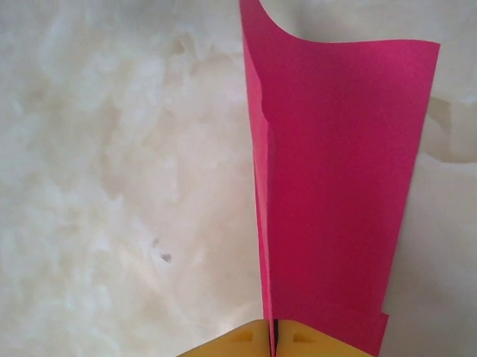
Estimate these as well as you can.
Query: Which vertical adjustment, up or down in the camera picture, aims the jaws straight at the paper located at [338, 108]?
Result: up
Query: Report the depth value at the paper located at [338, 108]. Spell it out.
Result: thirteen centimetres
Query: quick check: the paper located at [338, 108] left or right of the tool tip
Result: right
